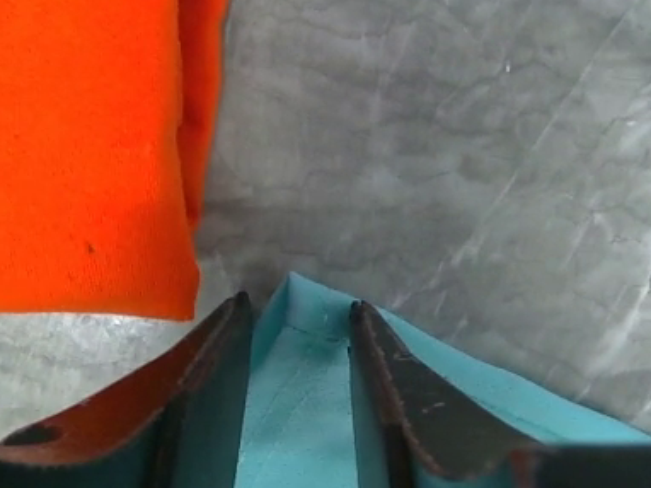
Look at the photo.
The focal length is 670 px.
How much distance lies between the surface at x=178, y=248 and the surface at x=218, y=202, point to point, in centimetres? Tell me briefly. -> They're about 3.0 cm apart.
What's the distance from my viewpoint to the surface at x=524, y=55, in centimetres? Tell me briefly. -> The camera is 14.3 cm from the surface at x=524, y=55.
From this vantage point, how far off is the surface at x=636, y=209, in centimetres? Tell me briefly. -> I'd estimate 15.4 cm.
